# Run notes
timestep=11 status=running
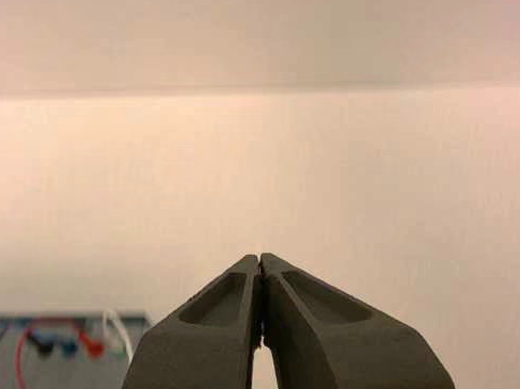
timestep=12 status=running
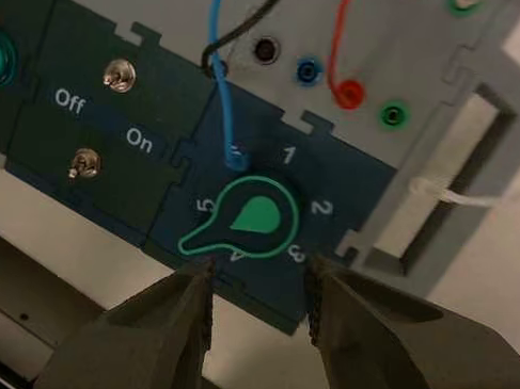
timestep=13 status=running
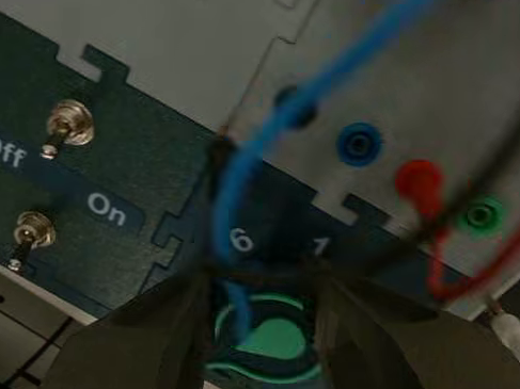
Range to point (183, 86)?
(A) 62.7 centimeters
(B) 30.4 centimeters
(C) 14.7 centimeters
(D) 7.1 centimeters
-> C
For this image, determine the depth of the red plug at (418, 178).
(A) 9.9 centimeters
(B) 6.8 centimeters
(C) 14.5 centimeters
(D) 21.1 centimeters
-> C
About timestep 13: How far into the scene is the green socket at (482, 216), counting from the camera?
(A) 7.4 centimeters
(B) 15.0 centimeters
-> B
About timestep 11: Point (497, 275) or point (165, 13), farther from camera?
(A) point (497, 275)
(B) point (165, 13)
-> B
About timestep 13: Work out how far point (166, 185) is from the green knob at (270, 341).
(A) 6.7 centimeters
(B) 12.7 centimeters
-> A
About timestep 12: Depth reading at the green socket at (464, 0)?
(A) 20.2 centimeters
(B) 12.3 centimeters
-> A
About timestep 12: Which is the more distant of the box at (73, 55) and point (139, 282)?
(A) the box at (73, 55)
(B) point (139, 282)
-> B
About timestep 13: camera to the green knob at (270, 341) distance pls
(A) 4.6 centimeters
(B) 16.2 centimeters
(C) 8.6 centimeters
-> B
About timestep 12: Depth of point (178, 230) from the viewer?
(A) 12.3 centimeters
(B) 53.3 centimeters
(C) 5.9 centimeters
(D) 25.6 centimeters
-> D
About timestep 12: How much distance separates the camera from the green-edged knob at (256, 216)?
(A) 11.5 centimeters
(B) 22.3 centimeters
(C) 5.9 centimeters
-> B
